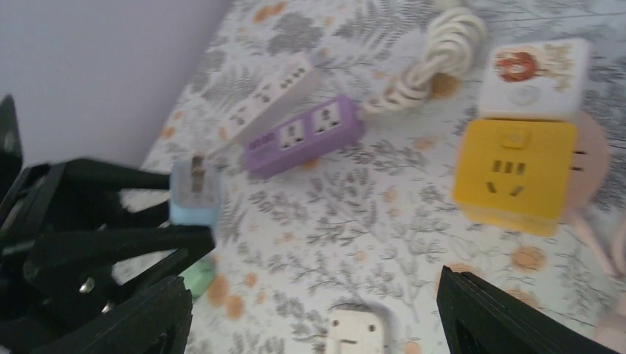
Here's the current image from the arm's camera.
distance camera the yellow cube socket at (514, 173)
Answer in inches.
roughly 7.5 inches
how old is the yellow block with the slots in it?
can't tell from a photo
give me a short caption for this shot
Black gripper above electrical adapters on floral surface
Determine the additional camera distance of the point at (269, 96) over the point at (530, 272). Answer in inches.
roughly 7.8 inches
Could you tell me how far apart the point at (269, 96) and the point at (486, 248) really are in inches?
roughly 12.6 inches
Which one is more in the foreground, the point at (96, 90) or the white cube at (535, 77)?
the white cube at (535, 77)
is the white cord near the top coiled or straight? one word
coiled
